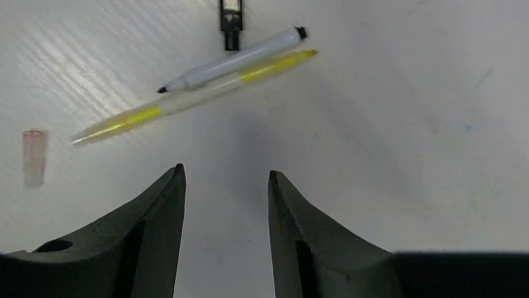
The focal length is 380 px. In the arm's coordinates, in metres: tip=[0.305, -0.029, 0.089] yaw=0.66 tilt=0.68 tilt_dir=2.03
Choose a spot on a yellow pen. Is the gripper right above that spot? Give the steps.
Yellow pen: at (195, 94)
Going straight down, the gripper lands at: (212, 133)
Gap right in the image ≈ -0.009 m
Gap up in the image ≈ 0.023 m
Image right, in the arm's axes = (cos(yaw), sin(yaw)) = (cos(0.66), sin(0.66)) = (0.790, 0.613)
Image up, in the arm's axes = (-sin(yaw), cos(yaw)) = (-0.613, 0.790)
Move = gap right × image right + gap up × image up = -0.009 × (0.790, 0.613) + 0.023 × (-0.613, 0.790) = (-0.021, 0.013) m
Goal = tip + move = (0.305, -0.029) + (-0.021, 0.013) = (0.284, -0.016) m
Length of the move = √((-0.021)² + 0.013²) = 0.025 m
Lined up (within 0.02 m)? 0.025 ≥ 0.02, so no
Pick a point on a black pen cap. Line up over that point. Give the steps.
Black pen cap: at (230, 13)
Going straight down, the gripper lands at: (212, 133)
Gap right in the image ≈ 0.011 m
Gap up in the image ≈ 0.068 m
Image right, in the arm's axes = (cos(yaw), sin(yaw)) = (cos(0.66), sin(0.66)) = (0.790, 0.613)
Image up, in the arm's axes = (-sin(yaw), cos(yaw)) = (-0.613, 0.790)
Move = gap right × image right + gap up × image up = 0.011 × (0.790, 0.613) + 0.068 × (-0.613, 0.790) = (-0.033, 0.060) m
Goal = tip + move = (0.305, -0.029) + (-0.033, 0.060) = (0.272, 0.031) m
Length of the move = √((-0.033)² + 0.060²) = 0.068 m
Lined up to begin with (within 0.02 m)? 0.068 ≥ 0.02, so no
